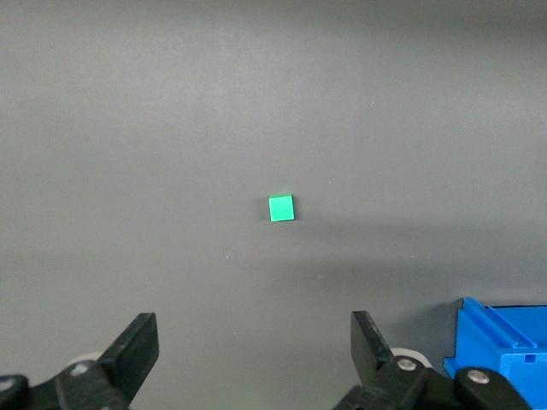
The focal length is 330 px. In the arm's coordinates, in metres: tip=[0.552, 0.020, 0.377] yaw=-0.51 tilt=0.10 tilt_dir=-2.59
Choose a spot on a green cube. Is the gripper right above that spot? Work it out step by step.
Green cube: at (281, 207)
Spot straight below the gripper: (280, 209)
Offset right in the picture ≈ 0.001 m
Offset up in the picture ≈ 0.003 m
Picture right, in the arm's axes = (cos(yaw), sin(yaw)) = (cos(-0.51), sin(-0.51)) = (0.873, -0.488)
Picture up, in the arm's axes = (-sin(yaw), cos(yaw)) = (0.488, 0.873)
Move = offset right · picture right + offset up · picture up = 0.001 · (0.873, -0.488) + 0.003 · (0.488, 0.873) = (0.002, 0.002) m
Goal = tip + move = (0.552, 0.020) + (0.002, 0.002) = (0.554, 0.022) m
Length of the move = √(0.002² + 0.002²) = 0.003 m
Lined up (within 0.02 m)? 0.003 < 0.02, so yes
